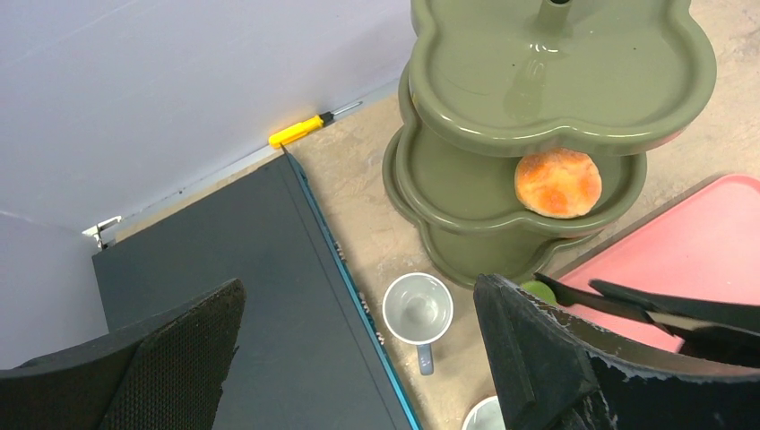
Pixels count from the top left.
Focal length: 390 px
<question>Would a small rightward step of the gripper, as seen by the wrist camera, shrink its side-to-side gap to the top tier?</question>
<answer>Yes</answer>
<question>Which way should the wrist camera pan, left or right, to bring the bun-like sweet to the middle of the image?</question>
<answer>Right</answer>
